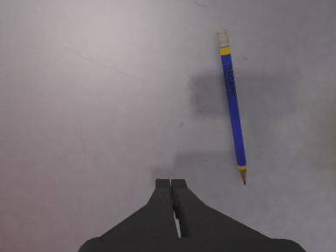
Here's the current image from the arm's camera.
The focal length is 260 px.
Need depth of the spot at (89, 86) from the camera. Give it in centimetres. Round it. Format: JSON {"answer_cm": 22}
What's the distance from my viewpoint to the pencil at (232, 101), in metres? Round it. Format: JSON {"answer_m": 0.23}
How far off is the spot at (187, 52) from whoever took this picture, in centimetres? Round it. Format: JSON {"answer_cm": 22}
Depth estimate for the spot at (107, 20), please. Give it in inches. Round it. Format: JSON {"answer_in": 8}
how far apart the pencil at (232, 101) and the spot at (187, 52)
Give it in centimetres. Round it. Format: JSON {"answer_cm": 6}
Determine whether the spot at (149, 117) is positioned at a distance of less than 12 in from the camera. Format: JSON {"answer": true}
